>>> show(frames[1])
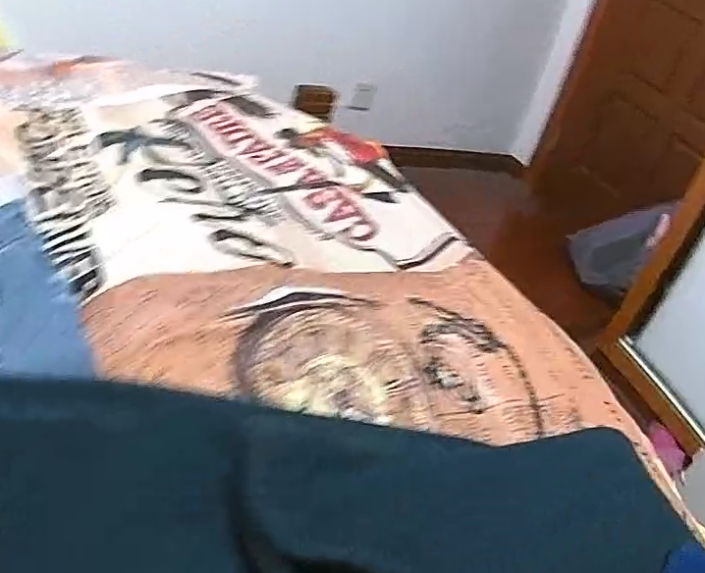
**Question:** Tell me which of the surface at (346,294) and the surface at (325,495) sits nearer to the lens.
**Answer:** The surface at (325,495)

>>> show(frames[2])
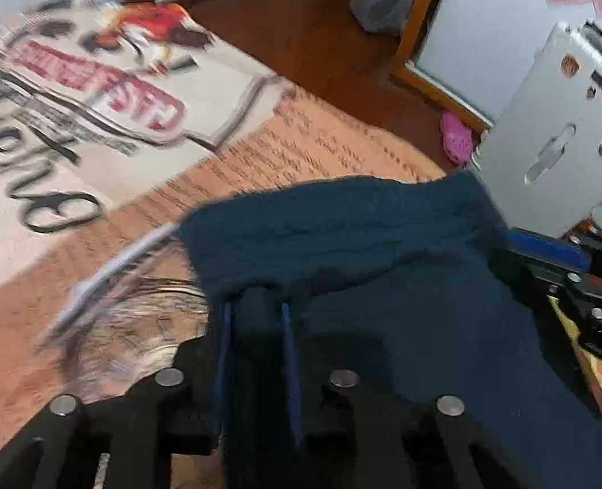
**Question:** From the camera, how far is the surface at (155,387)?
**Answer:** 7.2 cm

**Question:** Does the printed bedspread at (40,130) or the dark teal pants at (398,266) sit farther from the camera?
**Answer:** The printed bedspread

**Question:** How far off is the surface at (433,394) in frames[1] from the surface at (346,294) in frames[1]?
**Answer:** 9.2 cm

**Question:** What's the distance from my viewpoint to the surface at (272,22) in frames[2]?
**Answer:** 133.2 cm

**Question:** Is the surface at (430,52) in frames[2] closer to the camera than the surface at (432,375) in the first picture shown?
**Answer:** No

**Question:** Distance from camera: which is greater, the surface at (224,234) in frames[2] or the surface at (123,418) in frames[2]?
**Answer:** The surface at (224,234) in frames[2]

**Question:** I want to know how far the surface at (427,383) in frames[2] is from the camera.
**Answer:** 14.5 cm

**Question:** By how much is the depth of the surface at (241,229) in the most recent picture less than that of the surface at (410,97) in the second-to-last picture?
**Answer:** 184.1 cm

